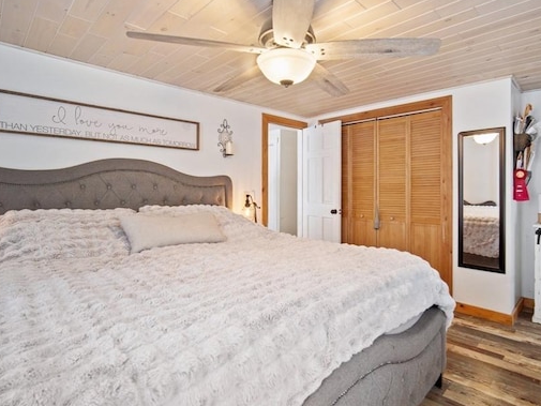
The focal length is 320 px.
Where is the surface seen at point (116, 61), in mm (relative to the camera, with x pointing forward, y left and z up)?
(2648, 1243, 1152)

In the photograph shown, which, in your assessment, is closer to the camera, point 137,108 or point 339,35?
point 339,35

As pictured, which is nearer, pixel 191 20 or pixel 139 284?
pixel 139 284

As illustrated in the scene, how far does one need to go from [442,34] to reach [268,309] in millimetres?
2089

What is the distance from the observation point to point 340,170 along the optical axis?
4004 mm

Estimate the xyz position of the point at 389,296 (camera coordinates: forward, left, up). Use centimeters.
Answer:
(148, -57, -45)

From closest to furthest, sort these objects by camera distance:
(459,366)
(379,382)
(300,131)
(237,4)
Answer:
(379,382) → (237,4) → (459,366) → (300,131)

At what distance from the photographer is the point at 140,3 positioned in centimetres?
181

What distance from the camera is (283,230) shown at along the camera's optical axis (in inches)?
221

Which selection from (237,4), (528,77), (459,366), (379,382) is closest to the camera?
(379,382)

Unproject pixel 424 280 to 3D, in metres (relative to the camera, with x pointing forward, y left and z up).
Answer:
(1.76, -0.89, -0.44)

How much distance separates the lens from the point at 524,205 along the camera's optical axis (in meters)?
3.17

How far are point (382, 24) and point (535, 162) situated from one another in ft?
8.20

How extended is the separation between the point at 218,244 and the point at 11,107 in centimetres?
180

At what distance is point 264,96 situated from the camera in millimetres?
3544

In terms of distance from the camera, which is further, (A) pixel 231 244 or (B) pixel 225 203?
(B) pixel 225 203

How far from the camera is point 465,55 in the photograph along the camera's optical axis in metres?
2.30

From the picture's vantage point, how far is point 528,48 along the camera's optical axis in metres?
2.14

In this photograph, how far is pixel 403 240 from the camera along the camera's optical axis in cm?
360

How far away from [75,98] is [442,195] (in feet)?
11.7

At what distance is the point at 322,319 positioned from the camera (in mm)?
1150

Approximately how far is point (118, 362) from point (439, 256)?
3.35 m

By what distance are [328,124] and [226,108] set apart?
135 cm
